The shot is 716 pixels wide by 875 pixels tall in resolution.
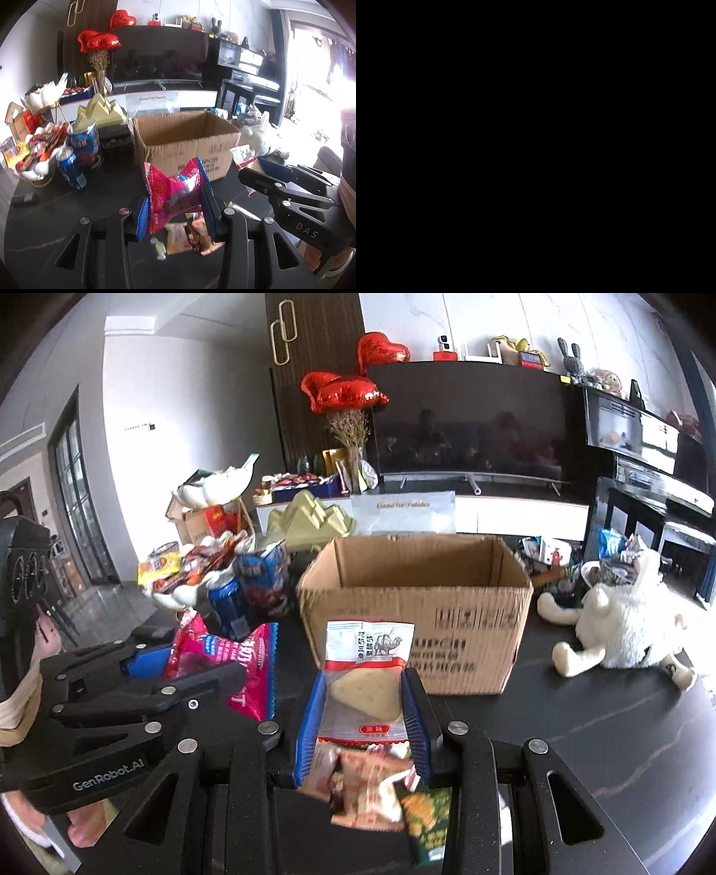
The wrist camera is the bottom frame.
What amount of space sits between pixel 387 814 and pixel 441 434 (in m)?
1.69

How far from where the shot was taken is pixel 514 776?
6.1cm

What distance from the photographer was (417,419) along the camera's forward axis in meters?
1.33

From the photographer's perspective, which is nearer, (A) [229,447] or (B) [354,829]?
(B) [354,829]

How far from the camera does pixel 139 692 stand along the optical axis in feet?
0.28

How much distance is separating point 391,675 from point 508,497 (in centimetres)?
141.5

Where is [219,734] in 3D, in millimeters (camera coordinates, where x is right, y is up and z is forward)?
(-189, -176, 300)

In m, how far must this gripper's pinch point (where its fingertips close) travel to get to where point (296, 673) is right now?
0.28

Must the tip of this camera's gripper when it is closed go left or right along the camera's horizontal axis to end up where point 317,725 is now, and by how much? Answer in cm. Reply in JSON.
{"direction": "left", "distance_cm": 1.8}

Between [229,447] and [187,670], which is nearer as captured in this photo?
[187,670]

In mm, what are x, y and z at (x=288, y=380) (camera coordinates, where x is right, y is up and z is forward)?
(-493, 1488, 1363)

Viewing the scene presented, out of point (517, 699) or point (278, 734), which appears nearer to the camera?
point (278, 734)

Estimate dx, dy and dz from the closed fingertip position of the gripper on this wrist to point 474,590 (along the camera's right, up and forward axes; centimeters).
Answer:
(9.8, 4.5, 10.0)

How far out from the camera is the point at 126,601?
69.96 inches

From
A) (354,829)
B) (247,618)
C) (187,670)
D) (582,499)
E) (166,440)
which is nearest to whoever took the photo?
(187,670)

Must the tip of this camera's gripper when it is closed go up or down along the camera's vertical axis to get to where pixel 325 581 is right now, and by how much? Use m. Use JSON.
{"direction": "up", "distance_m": 0.061}

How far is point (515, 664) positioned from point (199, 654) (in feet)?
1.23

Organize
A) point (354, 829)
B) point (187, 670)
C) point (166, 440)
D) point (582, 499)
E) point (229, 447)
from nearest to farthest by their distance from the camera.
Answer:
point (187, 670)
point (354, 829)
point (582, 499)
point (166, 440)
point (229, 447)

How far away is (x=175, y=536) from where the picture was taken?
202.2 cm

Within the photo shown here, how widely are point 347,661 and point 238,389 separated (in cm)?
364.9

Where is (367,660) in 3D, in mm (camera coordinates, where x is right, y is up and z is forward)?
(3, -28, 126)

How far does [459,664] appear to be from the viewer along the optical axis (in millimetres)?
278

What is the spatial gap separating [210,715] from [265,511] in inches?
58.23

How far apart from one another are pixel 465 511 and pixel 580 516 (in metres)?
0.69

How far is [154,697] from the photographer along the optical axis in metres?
0.08

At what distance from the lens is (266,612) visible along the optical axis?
0.50m

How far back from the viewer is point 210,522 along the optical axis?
2.21 m
